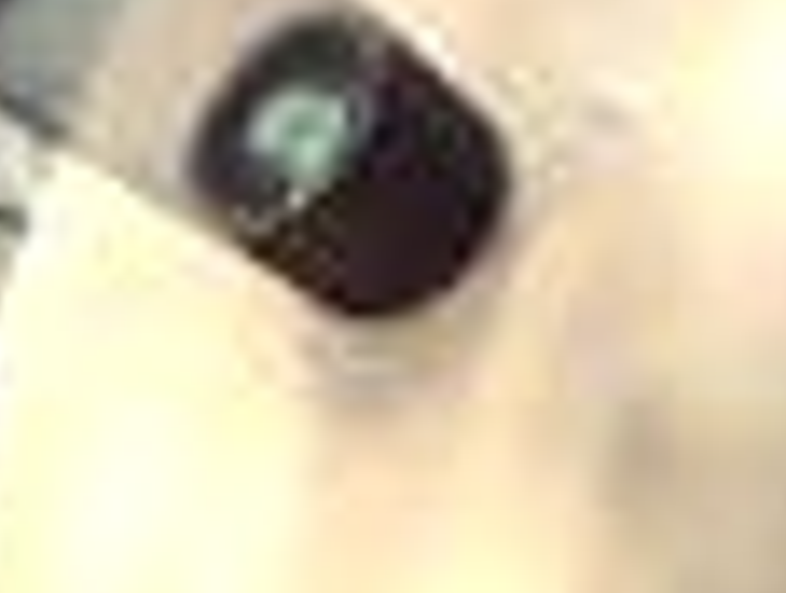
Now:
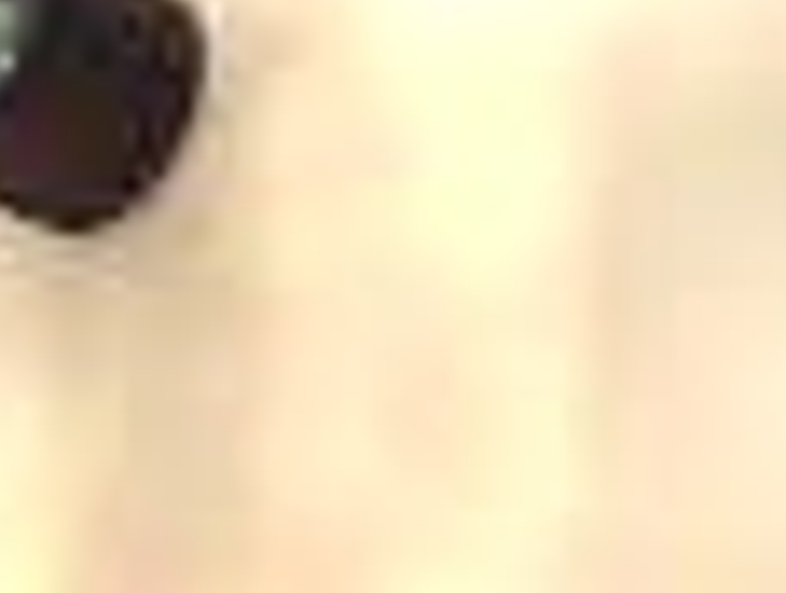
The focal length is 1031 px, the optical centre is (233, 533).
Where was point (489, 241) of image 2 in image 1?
[749, 397]
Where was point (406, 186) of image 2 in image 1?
[677, 333]
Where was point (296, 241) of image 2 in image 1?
[565, 364]
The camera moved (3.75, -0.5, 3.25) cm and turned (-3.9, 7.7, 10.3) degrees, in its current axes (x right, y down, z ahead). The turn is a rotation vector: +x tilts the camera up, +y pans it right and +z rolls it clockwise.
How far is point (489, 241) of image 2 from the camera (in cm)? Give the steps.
Same point in image 1: (749, 397)
Lens distortion: too large to triangulate
Depth by eye: about 31.0 cm
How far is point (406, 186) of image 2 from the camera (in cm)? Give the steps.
Same point in image 1: (677, 333)
Lens distortion: too large to triangulate
Depth by eye: about 33.3 cm
